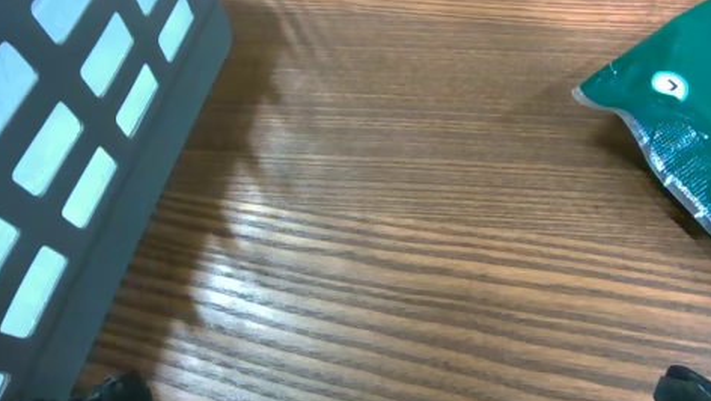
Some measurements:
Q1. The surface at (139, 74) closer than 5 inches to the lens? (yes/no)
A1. No

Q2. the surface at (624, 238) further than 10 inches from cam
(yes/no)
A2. No

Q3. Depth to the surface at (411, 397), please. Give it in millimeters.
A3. Estimated at 171 millimeters.

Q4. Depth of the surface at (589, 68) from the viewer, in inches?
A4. I'd estimate 9 inches.

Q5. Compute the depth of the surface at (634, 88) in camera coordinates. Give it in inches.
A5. Looks like 8 inches.

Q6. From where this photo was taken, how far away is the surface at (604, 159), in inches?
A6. About 8 inches from the camera.

